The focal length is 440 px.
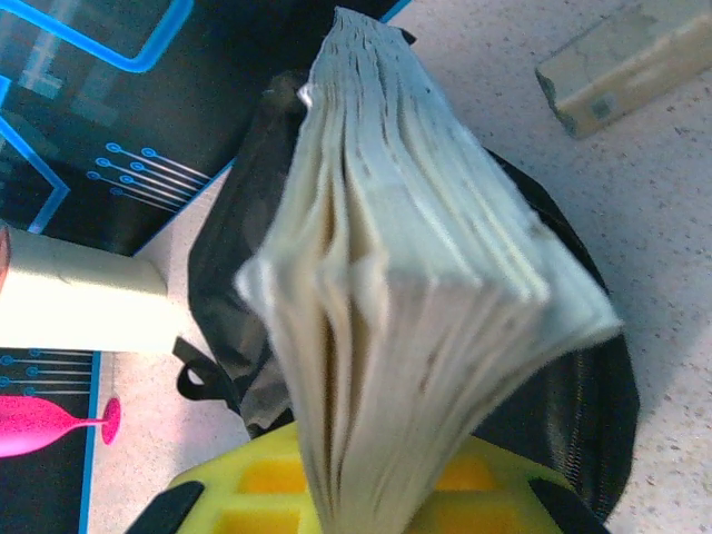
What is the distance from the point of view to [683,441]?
0.716ft

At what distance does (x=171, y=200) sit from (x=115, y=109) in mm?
190

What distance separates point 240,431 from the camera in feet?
1.53

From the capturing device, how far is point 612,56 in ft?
0.78

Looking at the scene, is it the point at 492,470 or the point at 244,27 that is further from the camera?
the point at 244,27

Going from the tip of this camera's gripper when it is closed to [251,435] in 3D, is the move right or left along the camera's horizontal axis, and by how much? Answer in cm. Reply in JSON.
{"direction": "left", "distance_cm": 9.1}

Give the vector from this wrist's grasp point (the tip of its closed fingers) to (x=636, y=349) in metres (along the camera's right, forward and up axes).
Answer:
(0.154, 0.147, -0.009)

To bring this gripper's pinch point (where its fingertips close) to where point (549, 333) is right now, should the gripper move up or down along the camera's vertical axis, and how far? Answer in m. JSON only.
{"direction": "up", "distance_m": 0.027}

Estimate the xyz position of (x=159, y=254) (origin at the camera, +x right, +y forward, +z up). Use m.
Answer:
(-0.326, 0.714, 0.028)

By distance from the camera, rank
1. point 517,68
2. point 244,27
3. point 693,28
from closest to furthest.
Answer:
point 693,28 < point 517,68 < point 244,27

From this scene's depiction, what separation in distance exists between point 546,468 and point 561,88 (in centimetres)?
25.3

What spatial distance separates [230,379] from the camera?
0.39 meters

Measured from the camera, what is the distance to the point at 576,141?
0.29 metres

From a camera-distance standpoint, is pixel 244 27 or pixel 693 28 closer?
pixel 693 28

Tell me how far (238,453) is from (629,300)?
24.8 centimetres

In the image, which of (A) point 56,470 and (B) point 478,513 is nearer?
(B) point 478,513

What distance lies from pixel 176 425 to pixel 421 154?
596 millimetres

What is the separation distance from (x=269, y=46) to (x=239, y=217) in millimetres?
219

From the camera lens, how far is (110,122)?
543 millimetres

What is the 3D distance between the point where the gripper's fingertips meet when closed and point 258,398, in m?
0.29

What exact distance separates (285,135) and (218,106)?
0.824 ft

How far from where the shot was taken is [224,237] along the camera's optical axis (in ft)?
1.37

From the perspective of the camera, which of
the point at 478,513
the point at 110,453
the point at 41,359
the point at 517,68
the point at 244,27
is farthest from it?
the point at 41,359

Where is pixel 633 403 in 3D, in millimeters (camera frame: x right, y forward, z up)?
(125, 195, -60)

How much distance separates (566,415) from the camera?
196 mm

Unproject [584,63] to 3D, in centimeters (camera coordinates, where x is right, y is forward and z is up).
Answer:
(13.1, 24.9, 12.0)

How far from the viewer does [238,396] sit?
38.2 centimetres
